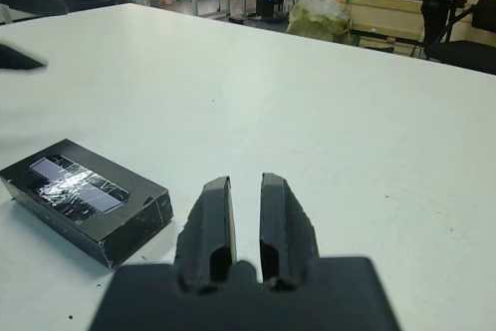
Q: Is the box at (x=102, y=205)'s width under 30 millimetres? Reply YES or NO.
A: NO
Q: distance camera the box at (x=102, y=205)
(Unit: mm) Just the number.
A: 189
